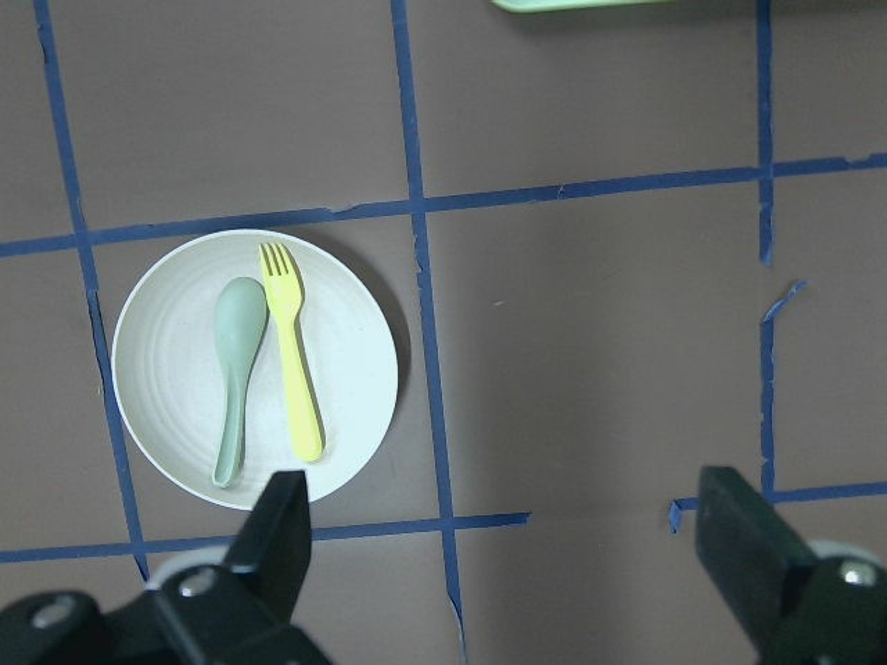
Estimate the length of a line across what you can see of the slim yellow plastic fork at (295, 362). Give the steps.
True size ≈ 15.6 cm
Edge pixels: (276, 243), (311, 461)
Size in pixels = √((311 - 276)² + (461 - 243)²) = 221 px
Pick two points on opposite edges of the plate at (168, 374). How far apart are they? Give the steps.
True size ≈ 19.6 cm
Edge pixels: (114, 386), (394, 349)
Size in pixels = √((394 - 114)² + (386 - 349)²) = 282 px
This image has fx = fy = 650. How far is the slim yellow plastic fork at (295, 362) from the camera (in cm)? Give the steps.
Distance from the camera = focal length × true size / size in pixels = 650 × 15.6 / 221 = 45.9 cm
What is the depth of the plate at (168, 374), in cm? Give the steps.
Distance from the camera = focal length × true size / size in pixels = 650 × 19.6 / 282 = 45.2 cm
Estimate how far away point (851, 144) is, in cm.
43.5
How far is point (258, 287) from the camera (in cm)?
45.6
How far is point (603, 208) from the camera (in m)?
0.445
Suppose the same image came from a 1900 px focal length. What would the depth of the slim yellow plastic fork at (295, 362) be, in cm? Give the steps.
Distance from the camera = focal length × true size / size in pixels = 1900 × 15.6 / 221 = 134.1 cm
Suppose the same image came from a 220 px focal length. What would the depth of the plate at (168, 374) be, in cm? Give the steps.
Distance from the camera = focal length × true size / size in pixels = 220 × 19.6 / 282 = 15.3 cm
